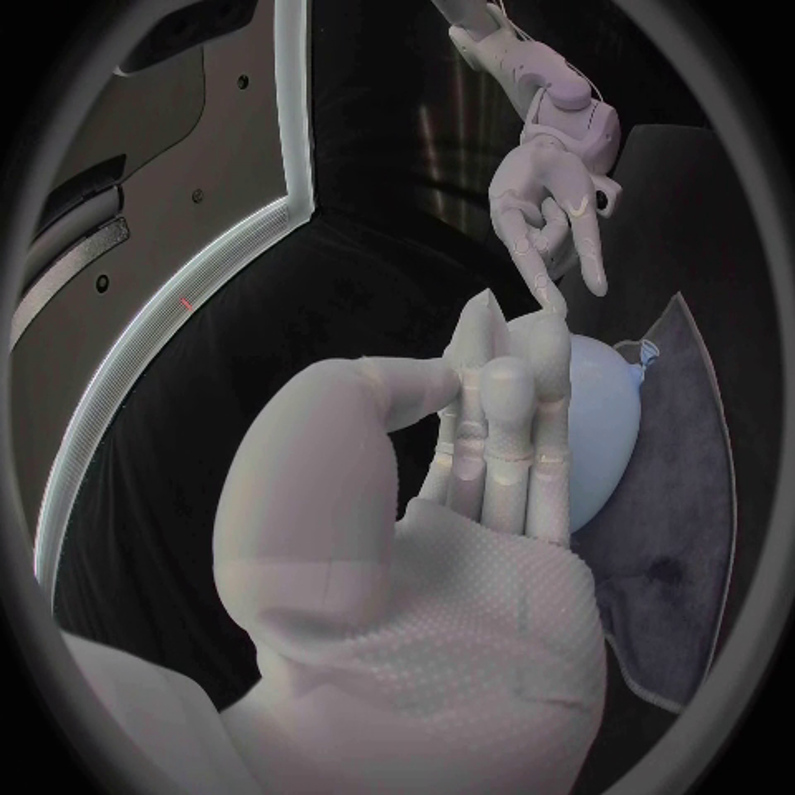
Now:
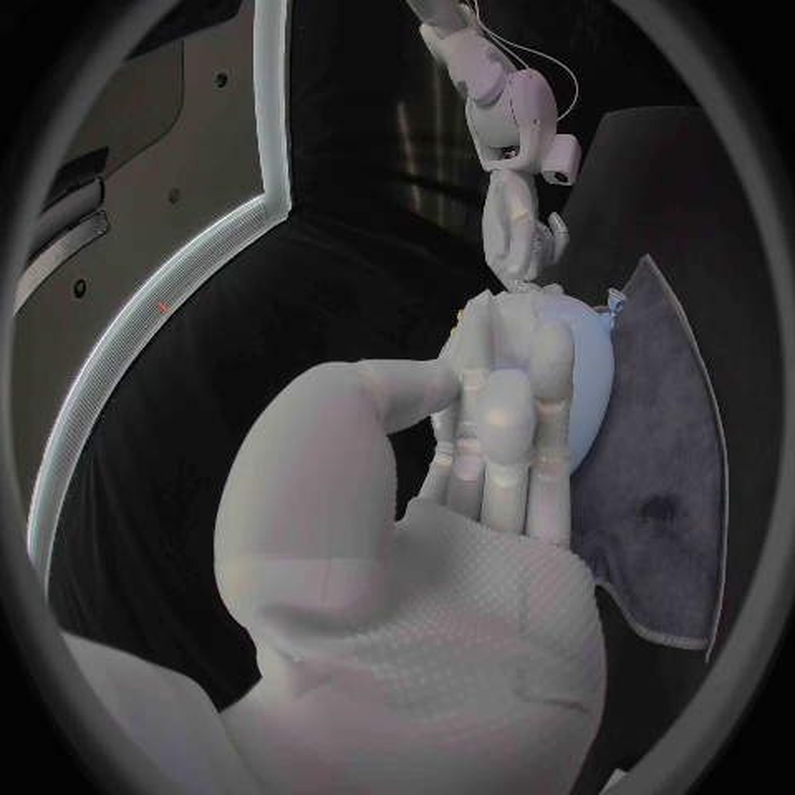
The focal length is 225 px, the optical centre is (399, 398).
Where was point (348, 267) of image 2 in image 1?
[370, 271]
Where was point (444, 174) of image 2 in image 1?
[467, 180]
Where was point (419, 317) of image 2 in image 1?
[440, 325]
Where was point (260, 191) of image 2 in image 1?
[284, 193]
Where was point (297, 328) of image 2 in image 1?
[318, 331]
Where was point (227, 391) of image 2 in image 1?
[247, 390]
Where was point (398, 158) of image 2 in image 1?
[421, 162]
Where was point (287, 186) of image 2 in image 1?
[310, 188]
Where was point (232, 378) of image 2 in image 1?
[253, 378]
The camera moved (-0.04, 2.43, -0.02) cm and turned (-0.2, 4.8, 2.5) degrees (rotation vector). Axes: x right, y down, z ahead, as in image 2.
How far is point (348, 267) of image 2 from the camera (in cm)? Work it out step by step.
Same point in image 1: (370, 271)
Lens distortion: too large to triangulate
Estimated depth ≈ 113.7 cm
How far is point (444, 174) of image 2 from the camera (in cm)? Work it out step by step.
Same point in image 1: (467, 180)
Lens distortion: too large to triangulate
Estimated depth ≈ 89.9 cm
